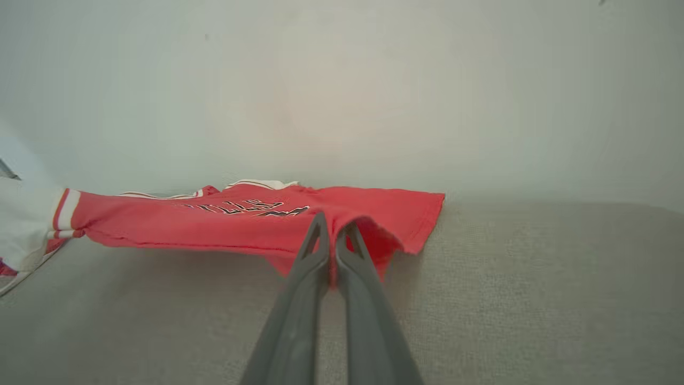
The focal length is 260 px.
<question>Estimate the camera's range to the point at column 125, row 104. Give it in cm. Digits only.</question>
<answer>58.3</answer>
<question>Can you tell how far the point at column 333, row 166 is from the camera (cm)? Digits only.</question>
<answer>51.5</answer>
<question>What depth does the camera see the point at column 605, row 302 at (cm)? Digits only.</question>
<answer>20.6</answer>
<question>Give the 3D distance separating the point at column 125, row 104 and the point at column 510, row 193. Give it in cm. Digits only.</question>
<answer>82.7</answer>
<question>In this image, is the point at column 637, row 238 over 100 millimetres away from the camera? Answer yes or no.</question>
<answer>Yes.</answer>
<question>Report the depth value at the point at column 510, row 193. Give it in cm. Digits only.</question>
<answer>44.1</answer>
